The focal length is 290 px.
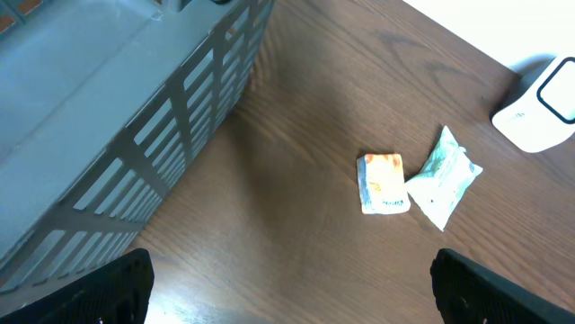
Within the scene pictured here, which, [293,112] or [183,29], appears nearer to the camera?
[183,29]

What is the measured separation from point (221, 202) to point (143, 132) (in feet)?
0.667

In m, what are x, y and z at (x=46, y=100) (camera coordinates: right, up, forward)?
(-0.266, 0.068, 0.315)

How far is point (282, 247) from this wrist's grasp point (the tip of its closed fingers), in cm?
25.8

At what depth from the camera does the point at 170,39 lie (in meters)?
0.090

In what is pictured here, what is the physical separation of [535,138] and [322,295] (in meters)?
0.400

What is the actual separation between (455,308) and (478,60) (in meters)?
0.550

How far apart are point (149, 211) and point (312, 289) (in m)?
0.199

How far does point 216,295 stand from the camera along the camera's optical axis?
31.4 cm

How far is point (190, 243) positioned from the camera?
323 millimetres

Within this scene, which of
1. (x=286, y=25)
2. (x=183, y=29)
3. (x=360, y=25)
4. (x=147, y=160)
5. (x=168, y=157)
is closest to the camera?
(x=183, y=29)

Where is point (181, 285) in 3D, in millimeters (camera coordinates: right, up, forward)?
(-116, -131, 310)

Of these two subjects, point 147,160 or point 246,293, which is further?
point 246,293

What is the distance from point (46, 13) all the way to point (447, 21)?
1.916ft

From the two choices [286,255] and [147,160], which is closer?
[147,160]

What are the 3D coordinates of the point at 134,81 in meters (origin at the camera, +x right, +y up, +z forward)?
(-0.046, 0.024, 0.086)

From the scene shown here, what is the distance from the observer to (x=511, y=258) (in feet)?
1.344

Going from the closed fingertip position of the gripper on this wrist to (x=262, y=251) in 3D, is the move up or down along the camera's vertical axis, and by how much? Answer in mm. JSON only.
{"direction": "down", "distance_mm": 69}

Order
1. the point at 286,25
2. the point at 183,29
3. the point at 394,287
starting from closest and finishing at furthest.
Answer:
the point at 183,29
the point at 394,287
the point at 286,25

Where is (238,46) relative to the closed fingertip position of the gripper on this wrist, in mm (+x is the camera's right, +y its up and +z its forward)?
(-34, 113, 104)

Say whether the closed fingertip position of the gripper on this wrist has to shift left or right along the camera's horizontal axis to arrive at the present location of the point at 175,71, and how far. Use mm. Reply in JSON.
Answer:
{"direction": "left", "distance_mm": 35}

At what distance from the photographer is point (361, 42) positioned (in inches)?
17.95

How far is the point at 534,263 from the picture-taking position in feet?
1.364

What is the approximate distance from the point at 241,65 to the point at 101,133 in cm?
18.1

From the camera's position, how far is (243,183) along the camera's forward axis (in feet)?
1.163

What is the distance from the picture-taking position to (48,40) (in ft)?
1.085

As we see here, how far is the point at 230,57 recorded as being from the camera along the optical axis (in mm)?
195
